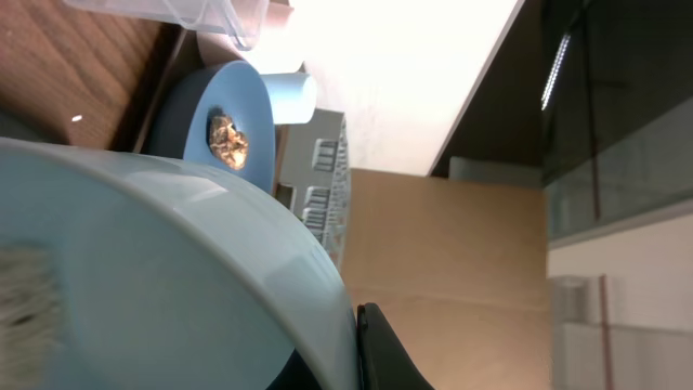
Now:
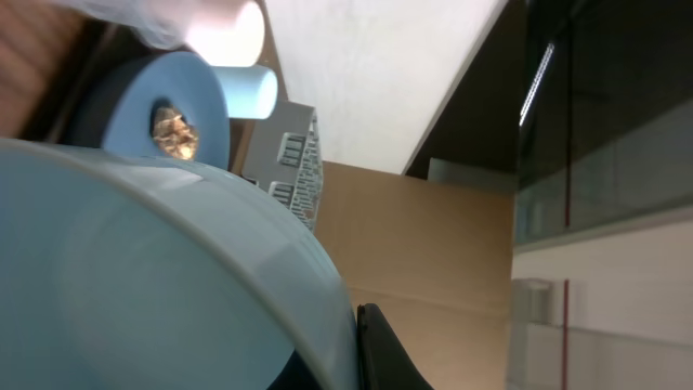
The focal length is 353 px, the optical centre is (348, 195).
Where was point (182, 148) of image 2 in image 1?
[235, 154]
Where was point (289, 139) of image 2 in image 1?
[322, 145]
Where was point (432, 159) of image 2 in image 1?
[453, 158]
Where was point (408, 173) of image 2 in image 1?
[433, 174]
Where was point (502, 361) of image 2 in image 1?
[546, 358]
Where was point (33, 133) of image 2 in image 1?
[119, 143]
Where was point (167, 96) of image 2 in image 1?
[220, 106]
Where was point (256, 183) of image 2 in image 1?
[292, 189]
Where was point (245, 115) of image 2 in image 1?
[289, 121]
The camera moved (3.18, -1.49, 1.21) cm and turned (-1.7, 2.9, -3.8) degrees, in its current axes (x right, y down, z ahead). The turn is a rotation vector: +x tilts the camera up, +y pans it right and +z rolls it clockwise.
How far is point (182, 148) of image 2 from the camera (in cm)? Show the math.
Same point in image 1: (235, 154)
Lens distortion: small
With the camera's turn undone = (235, 154) rotated by (1.7, -2.9, 3.8) degrees = (218, 134)
Parallax in x = 218 − 182 = 36 px
Pixels from centre = 218 − 348 = -130 px
Depth = (focal length × move right − pixels from centre × move ahead) ÷ parallax = (353 × 3.18 − (-130) × 1.21) ÷ 36 = (1122.54 − (-157.3)) ÷ 36 = 1279.84 ÷ 36 = 35.6 cm
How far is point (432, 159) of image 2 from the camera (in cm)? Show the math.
Same point in image 1: (453, 158)
Lens distortion: small
With the camera's turn undone = (453, 158) rotated by (1.7, -2.9, 3.8) degrees = (437, 154)
Parallax in x = 437 − 432 = 5 px, too small to triangulate
Estimated depth ≈ 124.2 cm
